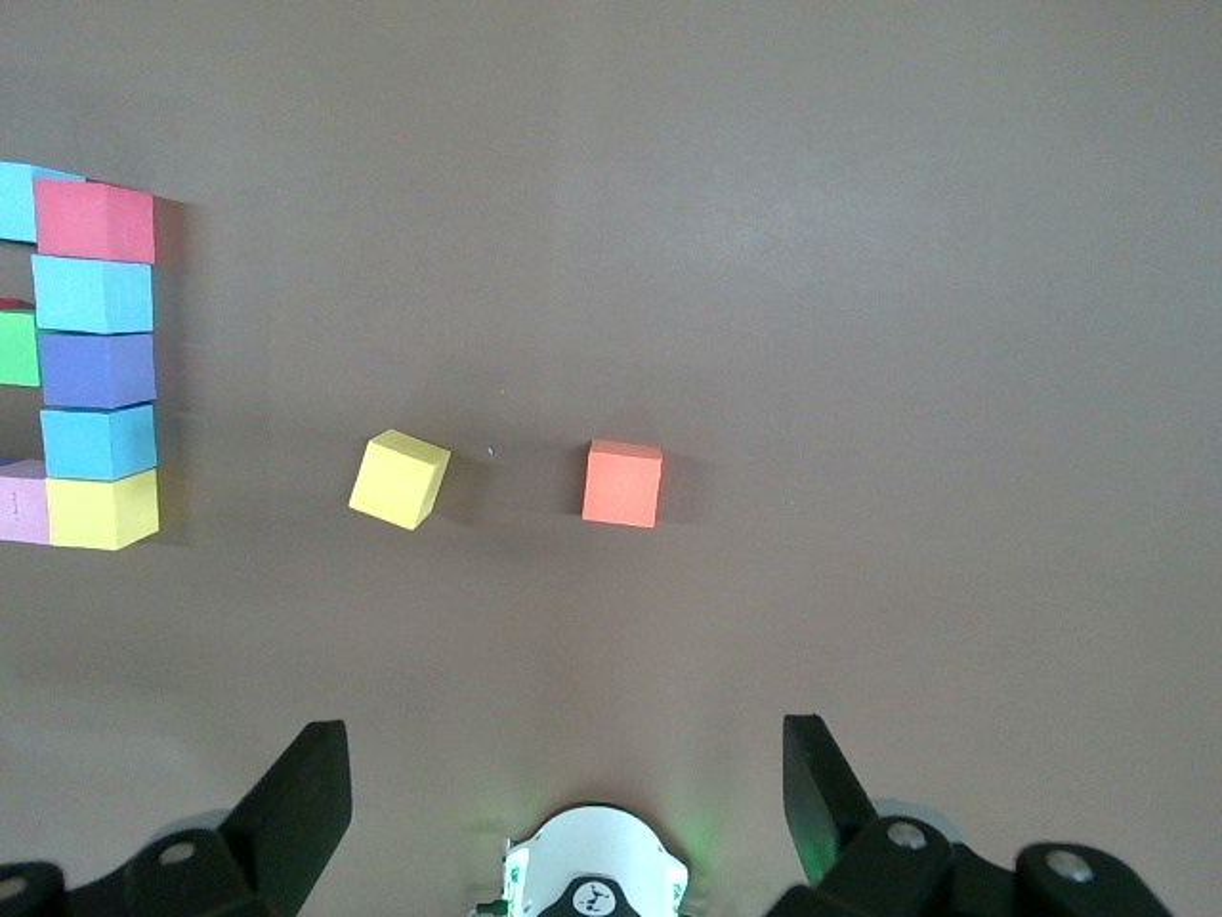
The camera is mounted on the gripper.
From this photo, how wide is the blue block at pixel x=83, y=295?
0.058 m
